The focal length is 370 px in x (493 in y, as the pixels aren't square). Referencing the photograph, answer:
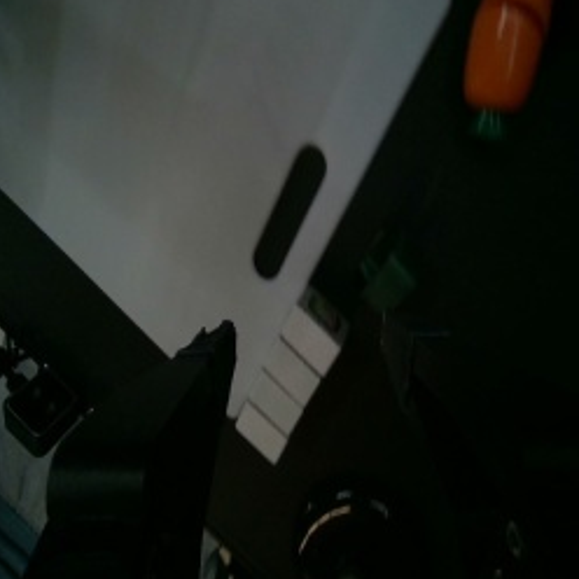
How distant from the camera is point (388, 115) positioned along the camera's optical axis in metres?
0.22

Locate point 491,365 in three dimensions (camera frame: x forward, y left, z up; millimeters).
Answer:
(95, -53, -15)

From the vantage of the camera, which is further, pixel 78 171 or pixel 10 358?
pixel 10 358

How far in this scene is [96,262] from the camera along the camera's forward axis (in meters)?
0.30

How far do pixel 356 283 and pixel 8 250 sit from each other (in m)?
0.32

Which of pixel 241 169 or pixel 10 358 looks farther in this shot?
pixel 10 358

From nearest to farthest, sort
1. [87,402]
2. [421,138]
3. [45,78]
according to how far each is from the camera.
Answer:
[421,138], [45,78], [87,402]

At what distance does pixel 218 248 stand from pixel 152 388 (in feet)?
0.58

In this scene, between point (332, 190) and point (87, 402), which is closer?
point (332, 190)

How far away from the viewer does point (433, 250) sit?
23.4 centimetres

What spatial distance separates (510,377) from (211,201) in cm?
21.2

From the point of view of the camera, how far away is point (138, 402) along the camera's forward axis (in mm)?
87

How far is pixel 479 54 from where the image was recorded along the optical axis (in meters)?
0.19

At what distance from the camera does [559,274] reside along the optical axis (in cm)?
22.0

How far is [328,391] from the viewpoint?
0.28m

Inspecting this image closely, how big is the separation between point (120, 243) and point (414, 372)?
24.9 centimetres

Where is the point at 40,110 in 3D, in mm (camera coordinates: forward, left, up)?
(285, 195, 105)

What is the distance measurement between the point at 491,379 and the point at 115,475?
0.09m

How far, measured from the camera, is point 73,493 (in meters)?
0.07

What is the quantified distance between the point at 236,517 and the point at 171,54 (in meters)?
0.30

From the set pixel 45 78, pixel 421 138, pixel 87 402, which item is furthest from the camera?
pixel 87 402

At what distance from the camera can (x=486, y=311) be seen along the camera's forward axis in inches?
9.21

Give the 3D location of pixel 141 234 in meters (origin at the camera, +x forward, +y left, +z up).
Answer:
(0.282, 0.114, 0.032)
